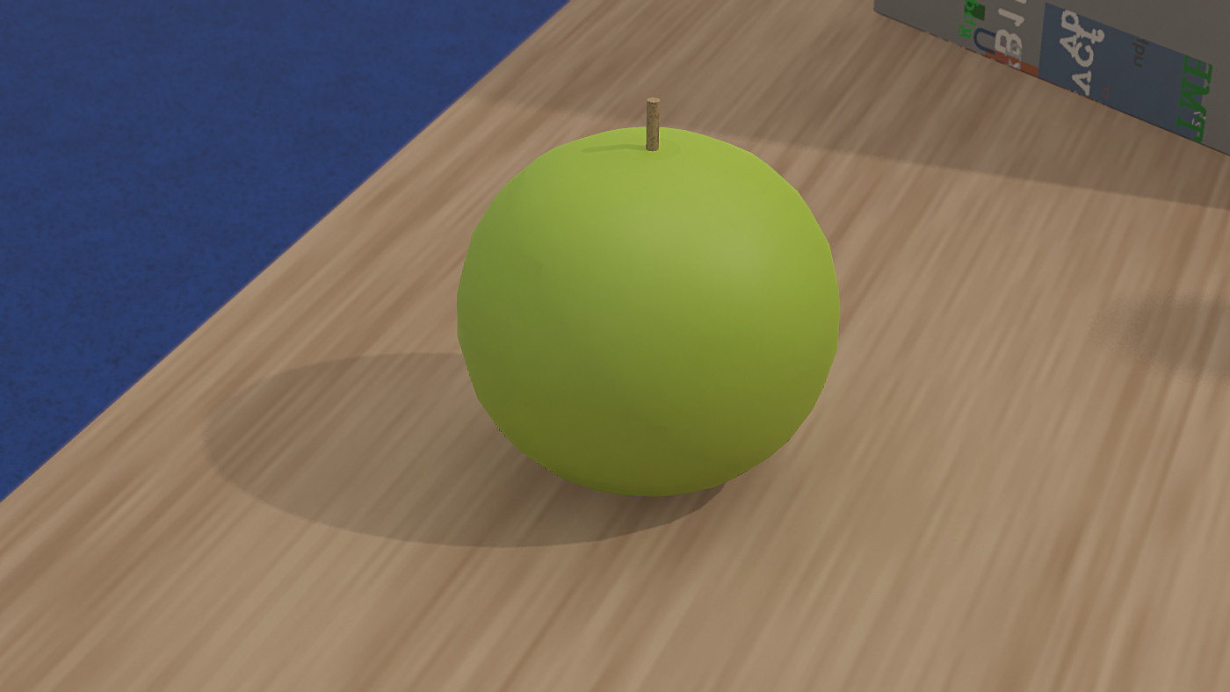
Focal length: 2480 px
The distance from the camera to the point at (875, 227) exceeds that to the point at (515, 251) by 147 millimeters.
From the lens, the point at (68, 356) is about 2513 millimeters away.
The range from the camera to the point at (161, 443) is 521 millimeters.
